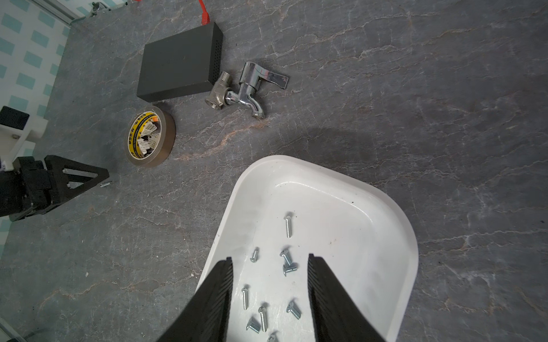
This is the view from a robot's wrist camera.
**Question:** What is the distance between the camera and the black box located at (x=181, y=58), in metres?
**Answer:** Somewhere near 0.328 metres.

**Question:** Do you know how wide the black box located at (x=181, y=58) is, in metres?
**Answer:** Approximately 0.109 metres.

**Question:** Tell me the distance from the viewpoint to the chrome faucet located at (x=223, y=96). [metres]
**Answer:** Roughly 0.281 metres from the viewpoint.

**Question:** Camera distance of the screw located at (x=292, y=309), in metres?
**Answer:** Around 0.215 metres.

